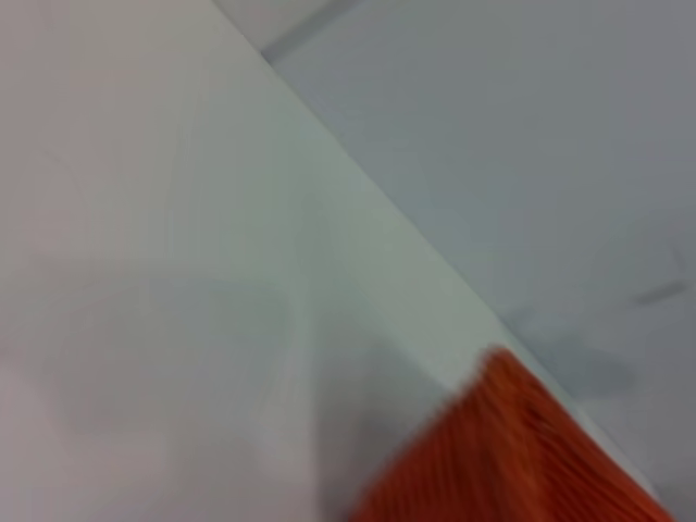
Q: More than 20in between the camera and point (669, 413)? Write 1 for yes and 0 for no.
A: 1
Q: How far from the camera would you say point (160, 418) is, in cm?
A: The camera is separated from point (160, 418) by 22.4cm.
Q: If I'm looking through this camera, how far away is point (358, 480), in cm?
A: The distance from the camera to point (358, 480) is 30.8cm.
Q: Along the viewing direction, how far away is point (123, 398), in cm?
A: The z-distance from the camera to point (123, 398) is 21.4cm.
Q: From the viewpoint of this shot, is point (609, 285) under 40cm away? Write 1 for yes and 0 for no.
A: 0
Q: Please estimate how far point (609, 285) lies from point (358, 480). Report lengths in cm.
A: Point (609, 285) and point (358, 480) sit about 36.9cm from each other.
